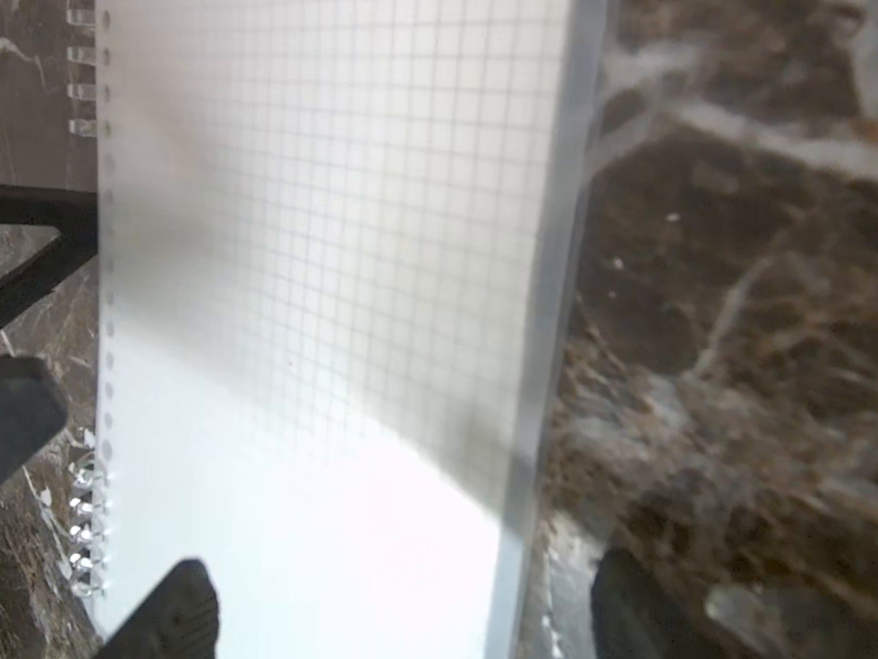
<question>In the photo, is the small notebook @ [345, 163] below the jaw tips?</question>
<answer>no</answer>
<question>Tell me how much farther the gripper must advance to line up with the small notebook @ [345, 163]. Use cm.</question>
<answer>5.7</answer>
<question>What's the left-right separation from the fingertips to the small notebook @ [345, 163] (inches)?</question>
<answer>0.5 to the left</answer>
